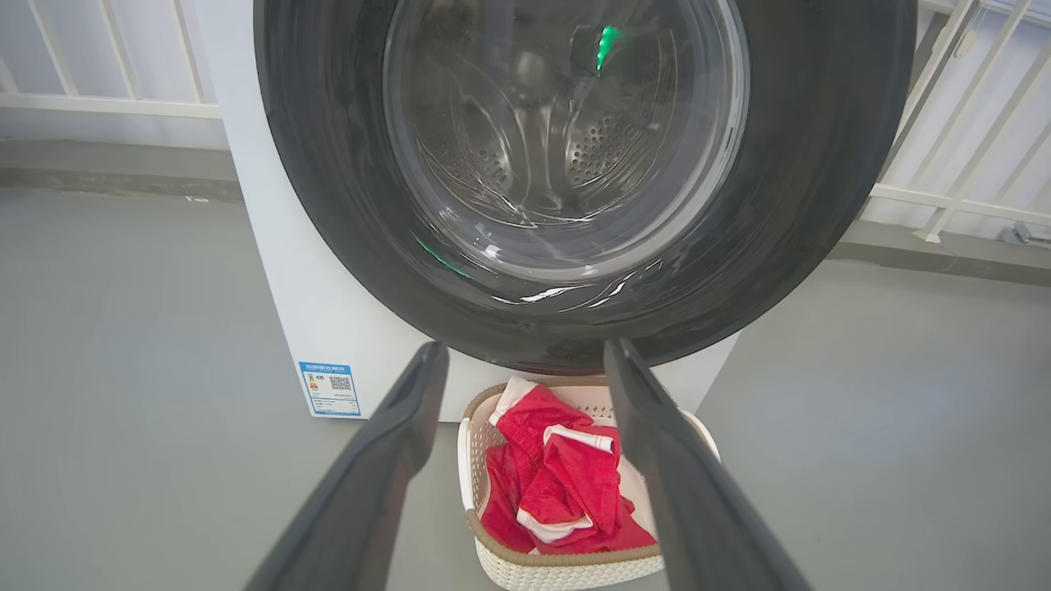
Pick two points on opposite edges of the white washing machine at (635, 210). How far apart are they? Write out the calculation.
Actual size ≈ 58.6 cm
Endpoints: (248, 210), (857, 210)
Apparent size = 857 − 248 = 609 px
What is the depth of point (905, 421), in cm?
82.5
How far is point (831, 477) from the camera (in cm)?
67.4
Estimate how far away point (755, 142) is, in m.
0.370
